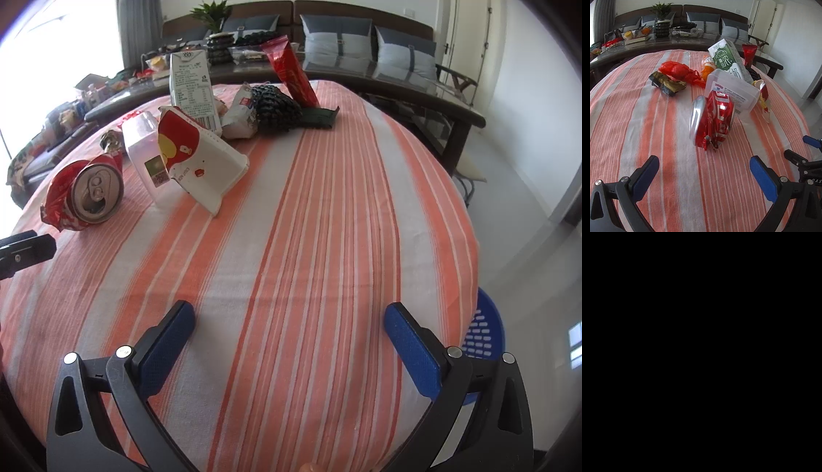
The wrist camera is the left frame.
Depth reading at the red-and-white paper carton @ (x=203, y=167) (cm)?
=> 14.4 centimetres from the camera.
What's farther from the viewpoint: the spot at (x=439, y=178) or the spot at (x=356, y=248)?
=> Looks like the spot at (x=439, y=178).
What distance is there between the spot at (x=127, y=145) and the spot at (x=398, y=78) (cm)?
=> 72.0 centimetres or so.
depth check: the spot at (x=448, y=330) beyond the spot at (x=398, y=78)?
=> no
